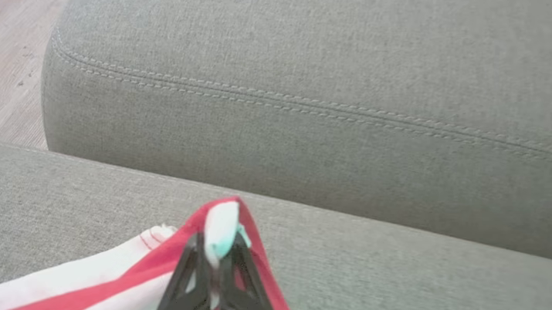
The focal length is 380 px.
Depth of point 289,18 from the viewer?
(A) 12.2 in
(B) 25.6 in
A
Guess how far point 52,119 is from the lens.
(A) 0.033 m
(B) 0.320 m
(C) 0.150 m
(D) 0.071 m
B
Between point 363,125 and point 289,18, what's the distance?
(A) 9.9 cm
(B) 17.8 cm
A
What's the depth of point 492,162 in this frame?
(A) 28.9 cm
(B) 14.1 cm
A
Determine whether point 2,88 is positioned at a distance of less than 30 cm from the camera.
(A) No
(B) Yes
A
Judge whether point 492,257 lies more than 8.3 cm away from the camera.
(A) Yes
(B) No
A
